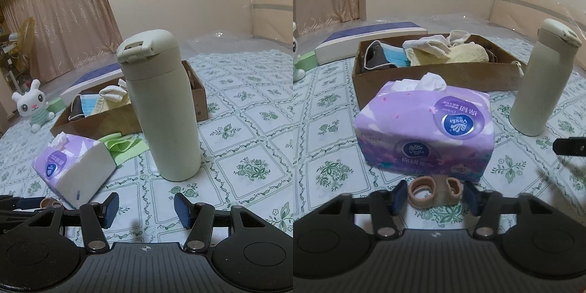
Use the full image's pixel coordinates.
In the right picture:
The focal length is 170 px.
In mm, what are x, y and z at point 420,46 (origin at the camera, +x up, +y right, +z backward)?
(189, -35, -277)

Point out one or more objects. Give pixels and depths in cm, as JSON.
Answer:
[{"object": "purple Vinda tissue pack", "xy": [424, 132], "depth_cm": 14.1}]

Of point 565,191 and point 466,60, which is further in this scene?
point 466,60

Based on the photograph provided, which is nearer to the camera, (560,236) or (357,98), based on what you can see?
(560,236)

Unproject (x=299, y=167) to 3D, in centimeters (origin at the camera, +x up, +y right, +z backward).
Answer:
(-3.0, -18.6, -16.6)

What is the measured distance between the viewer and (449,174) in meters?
0.168

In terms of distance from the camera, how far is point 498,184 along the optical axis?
0.181m

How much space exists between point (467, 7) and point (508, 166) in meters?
1.636

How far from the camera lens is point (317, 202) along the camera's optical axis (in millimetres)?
144

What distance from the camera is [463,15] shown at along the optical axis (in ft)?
3.549

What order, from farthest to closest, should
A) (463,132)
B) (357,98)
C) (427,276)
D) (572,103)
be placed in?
(572,103) → (357,98) → (463,132) → (427,276)

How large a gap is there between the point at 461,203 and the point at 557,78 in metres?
0.199

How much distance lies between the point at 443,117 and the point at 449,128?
1.2cm

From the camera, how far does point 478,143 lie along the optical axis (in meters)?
0.138

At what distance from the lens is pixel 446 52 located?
29.8 cm

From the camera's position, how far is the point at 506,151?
216 millimetres

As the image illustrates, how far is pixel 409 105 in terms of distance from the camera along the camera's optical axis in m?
0.150

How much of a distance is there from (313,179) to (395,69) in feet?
0.608
